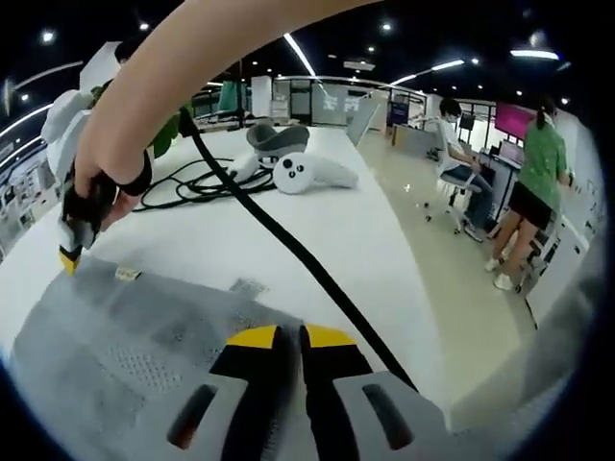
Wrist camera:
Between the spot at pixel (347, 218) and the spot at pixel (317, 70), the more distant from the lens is the spot at pixel (317, 70).
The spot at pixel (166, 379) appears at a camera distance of 0.081 m.
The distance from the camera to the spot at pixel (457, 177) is 1.365 m.
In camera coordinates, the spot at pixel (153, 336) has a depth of 0.104 m.
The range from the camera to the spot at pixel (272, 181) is 0.332 m.
